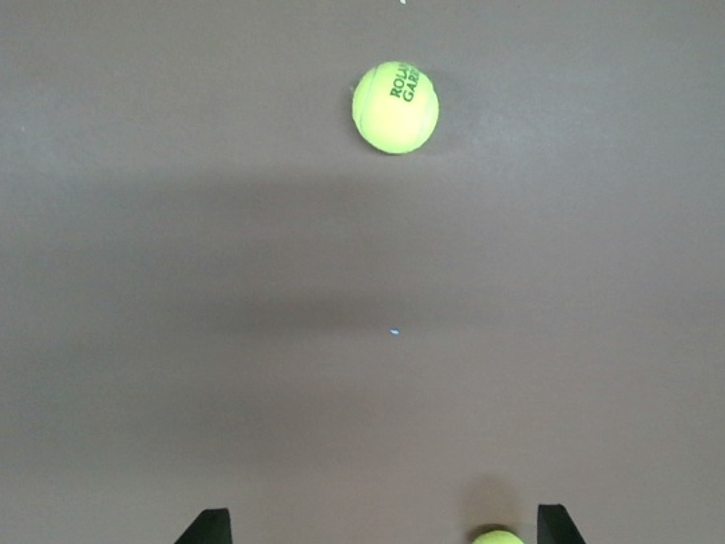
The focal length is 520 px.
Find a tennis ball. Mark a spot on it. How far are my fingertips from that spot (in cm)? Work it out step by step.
Where the fingertips would meet: pixel (385, 513), depth: about 16.4 cm
Tennis ball: pixel (396, 108), depth: about 38.9 cm
Ahead = object depth - fingertip depth = 38.9 - 16.4 = 22.5 cm
Right of the fingertips: about -0.6 cm
Down from the fingertips: about -22.2 cm
Total distance = sqrt(ahead^2 + right^2 + down^2) = sqrt(22.5^2 + (-0.6)^2 + (-22.2)^2) = 31.6 cm
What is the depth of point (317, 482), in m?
0.552
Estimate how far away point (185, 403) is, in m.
0.521
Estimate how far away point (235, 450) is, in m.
0.539
